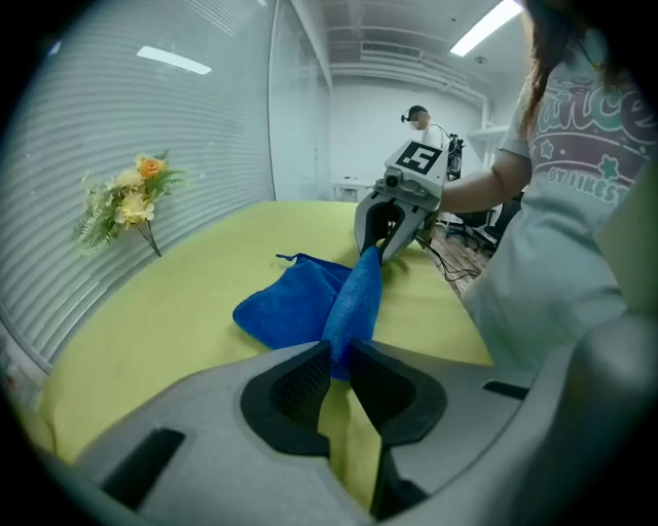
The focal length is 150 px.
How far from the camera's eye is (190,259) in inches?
9.94

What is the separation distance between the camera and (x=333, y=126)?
7.050 feet

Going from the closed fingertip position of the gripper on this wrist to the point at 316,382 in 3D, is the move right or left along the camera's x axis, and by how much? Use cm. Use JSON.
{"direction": "left", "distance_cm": 1.9}

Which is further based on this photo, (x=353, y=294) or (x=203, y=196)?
(x=203, y=196)

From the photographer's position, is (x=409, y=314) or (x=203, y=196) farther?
(x=203, y=196)

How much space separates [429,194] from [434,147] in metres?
0.071

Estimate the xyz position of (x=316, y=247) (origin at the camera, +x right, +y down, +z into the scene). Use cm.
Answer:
(-3.4, -3.0, 29.6)

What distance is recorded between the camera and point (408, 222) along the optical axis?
7.50 inches

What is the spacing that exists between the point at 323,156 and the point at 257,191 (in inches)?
66.18

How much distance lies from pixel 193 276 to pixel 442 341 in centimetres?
35.7

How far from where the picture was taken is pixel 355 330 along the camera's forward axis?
0.369ft

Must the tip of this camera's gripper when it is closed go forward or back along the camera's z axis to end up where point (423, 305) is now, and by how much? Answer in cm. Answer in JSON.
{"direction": "forward", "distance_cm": 6.2}

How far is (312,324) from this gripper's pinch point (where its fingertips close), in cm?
3.9

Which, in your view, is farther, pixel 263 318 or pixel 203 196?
pixel 203 196

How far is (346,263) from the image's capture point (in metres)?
0.250

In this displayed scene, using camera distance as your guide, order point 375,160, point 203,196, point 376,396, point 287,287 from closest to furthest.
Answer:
point 376,396 → point 287,287 → point 203,196 → point 375,160

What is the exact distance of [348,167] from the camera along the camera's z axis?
97.65 inches

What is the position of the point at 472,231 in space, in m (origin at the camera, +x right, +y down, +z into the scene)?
(2.761, -0.621, 2.473)

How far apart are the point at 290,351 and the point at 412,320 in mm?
134

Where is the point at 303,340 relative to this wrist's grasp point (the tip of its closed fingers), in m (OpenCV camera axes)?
(-0.035, 0.017, 0.020)

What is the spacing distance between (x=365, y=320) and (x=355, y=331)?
0.013m

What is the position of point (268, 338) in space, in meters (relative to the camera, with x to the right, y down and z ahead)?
(-0.063, 0.074, 0.136)

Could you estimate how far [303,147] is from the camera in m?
1.184

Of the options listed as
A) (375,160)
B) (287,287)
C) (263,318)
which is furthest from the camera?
(375,160)

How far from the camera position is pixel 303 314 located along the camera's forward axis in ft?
0.468

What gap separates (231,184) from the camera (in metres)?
0.495

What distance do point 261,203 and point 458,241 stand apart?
10.073 ft
